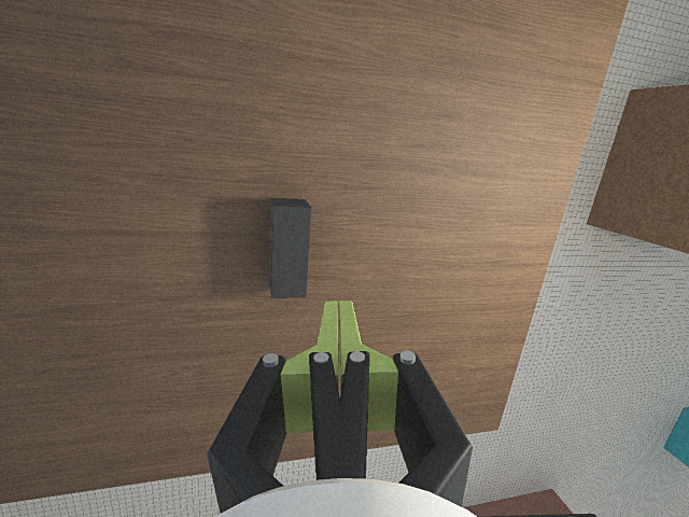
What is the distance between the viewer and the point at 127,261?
39.2cm

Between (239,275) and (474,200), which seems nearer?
(239,275)

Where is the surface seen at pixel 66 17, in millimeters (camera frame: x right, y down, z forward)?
(-244, -211, 311)

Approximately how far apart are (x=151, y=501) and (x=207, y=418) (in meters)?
1.362

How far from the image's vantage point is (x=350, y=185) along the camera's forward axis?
427 mm

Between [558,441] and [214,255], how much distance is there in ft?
7.727

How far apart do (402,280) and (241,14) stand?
0.354 m

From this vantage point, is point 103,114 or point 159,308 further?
point 159,308

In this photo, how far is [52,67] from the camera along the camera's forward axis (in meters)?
0.320

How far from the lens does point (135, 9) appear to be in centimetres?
32.0

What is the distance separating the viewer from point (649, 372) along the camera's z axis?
2.016 m

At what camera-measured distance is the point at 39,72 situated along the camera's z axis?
1.045ft

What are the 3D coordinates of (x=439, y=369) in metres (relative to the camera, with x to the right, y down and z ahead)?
(0.153, 0.179, 0.568)

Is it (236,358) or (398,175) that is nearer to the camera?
(398,175)

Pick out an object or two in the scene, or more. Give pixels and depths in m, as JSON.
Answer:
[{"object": "block", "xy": [289, 247], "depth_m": 0.385}]

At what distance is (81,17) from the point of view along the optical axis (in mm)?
313

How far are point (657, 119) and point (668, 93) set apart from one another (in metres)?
0.084

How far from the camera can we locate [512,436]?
190.0 cm
